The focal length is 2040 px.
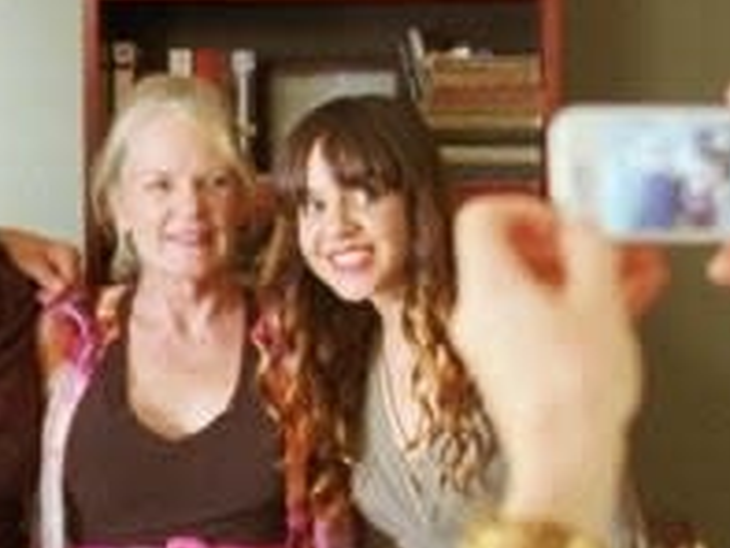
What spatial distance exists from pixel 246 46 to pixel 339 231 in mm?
792

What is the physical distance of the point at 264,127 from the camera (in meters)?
2.90

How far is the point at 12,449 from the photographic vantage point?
2.24m

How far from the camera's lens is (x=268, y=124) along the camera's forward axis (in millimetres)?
2902

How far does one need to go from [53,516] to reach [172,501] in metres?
0.13

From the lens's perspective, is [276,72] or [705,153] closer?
[705,153]

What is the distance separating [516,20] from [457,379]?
86cm

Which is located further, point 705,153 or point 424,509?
point 424,509

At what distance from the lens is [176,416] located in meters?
2.24

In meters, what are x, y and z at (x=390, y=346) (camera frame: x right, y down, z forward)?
(0.03, 0.08, 2.26)

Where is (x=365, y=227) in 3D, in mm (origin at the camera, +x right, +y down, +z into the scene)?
(-1, -49, 2210)

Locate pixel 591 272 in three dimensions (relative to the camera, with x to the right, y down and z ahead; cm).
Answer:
(9, 0, 86)

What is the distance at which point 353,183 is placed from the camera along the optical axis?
7.25ft

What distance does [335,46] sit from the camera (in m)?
2.94

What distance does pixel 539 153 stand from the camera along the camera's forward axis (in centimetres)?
275

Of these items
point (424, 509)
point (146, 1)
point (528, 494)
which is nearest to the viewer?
point (528, 494)

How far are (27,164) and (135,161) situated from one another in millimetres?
773

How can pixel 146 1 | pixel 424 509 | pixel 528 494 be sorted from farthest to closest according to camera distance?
pixel 146 1, pixel 424 509, pixel 528 494

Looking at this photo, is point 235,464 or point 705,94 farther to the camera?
point 705,94

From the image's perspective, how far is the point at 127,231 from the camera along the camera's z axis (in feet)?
7.66

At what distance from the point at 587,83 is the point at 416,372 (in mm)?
922

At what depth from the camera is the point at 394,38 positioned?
2937 mm

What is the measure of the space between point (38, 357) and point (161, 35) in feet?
2.43
